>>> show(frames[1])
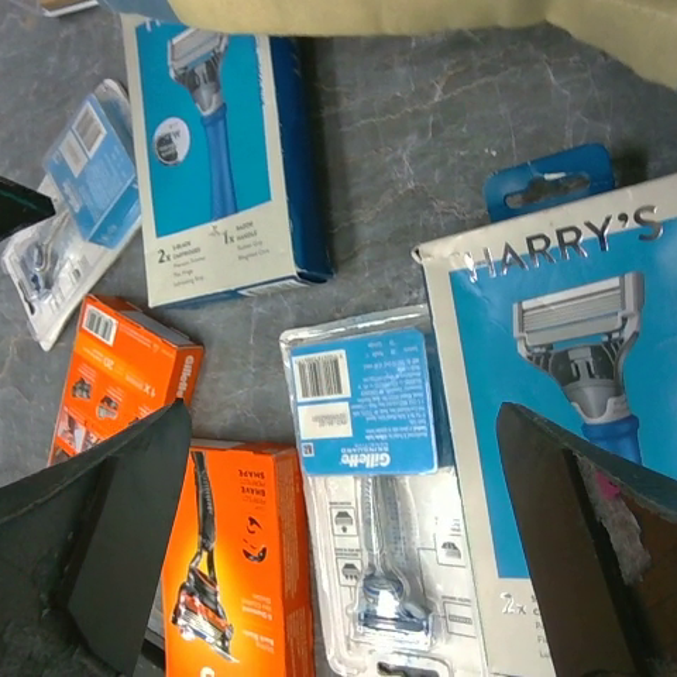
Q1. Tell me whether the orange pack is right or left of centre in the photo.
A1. Left

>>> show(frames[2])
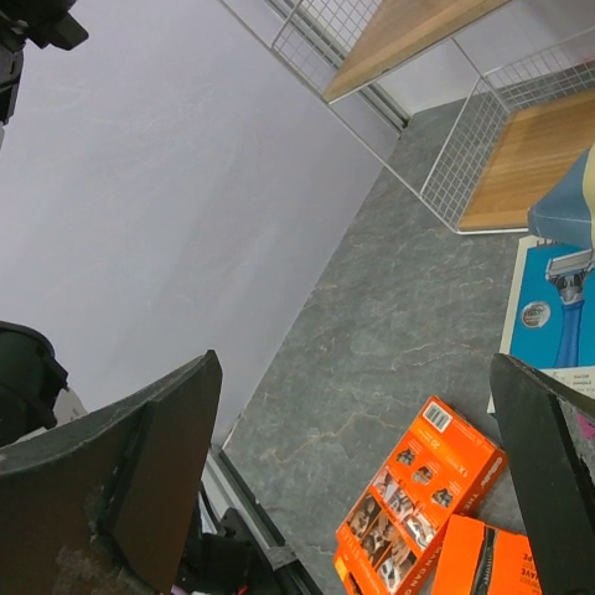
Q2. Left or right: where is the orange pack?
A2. Right

